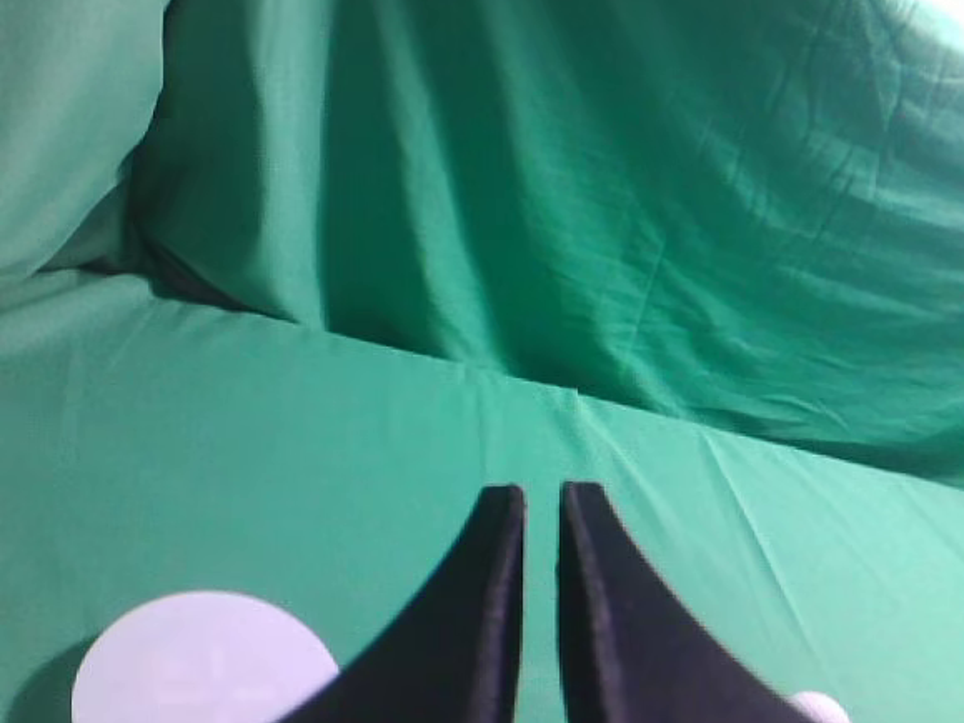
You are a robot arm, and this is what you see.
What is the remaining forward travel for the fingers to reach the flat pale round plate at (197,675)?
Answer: 18.9cm more.
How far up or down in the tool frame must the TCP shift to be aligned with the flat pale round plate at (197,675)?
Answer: It's 20.5cm down.
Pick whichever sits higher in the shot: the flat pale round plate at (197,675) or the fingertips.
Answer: In the shot, the fingertips appear higher than the flat pale round plate at (197,675).
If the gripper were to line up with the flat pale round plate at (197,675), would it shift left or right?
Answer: Left, I think.
